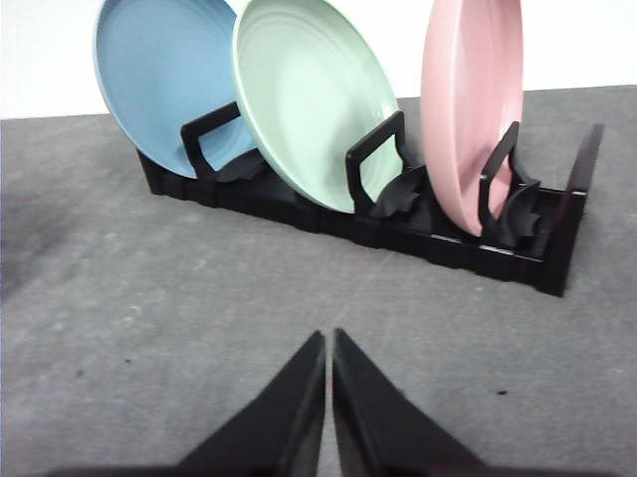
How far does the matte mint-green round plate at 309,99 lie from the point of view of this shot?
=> 40.2 centimetres
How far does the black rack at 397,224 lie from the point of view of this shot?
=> 37.3 centimetres
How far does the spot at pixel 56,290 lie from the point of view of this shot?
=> 35.2 centimetres
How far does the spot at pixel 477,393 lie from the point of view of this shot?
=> 24.5 centimetres
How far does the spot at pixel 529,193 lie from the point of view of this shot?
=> 37.6 centimetres
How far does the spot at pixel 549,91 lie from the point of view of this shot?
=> 65.7 centimetres
